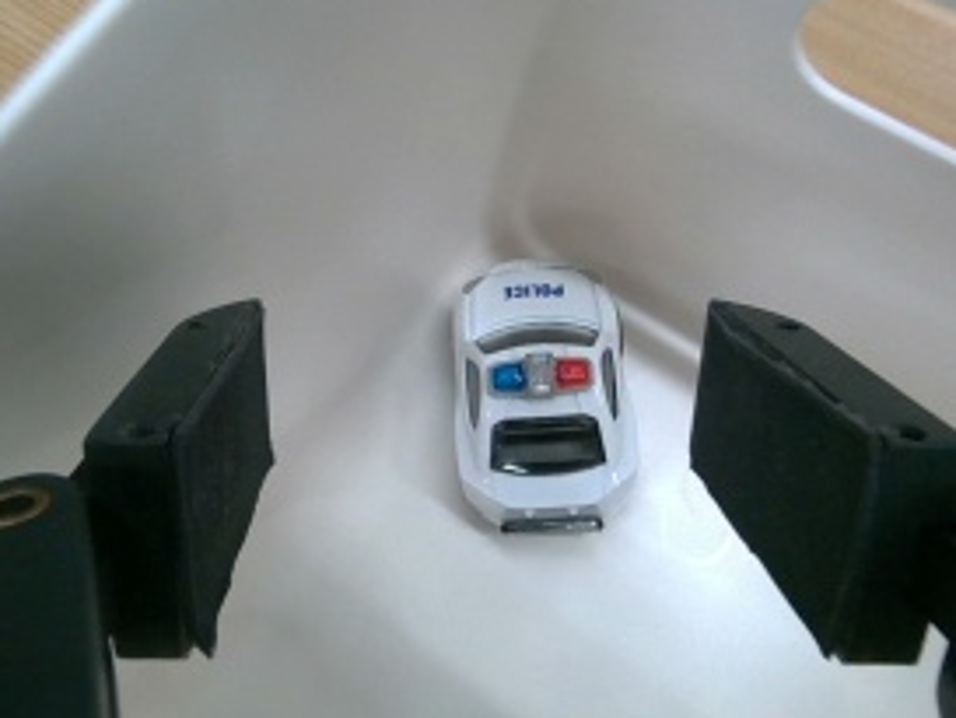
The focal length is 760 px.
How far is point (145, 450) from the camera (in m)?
0.07
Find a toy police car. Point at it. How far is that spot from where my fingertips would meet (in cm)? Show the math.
Where the fingertips would meet: pixel (475, 355), depth ≈ 11.2 cm
Toy police car: pixel (537, 401), depth ≈ 16.3 cm
Ahead = object depth − fingertip depth = 16.3 − 11.2 = 5.1 cm
Right of the fingertips ≈ 1.7 cm
Down from the fingertips ≈ 1.3 cm
Straight-line distance = √(ahead² + right² + down²) = √(5.1² + 1.7² + 1.3²) = 5.5 cm
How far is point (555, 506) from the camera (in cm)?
16.4
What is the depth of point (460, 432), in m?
0.17
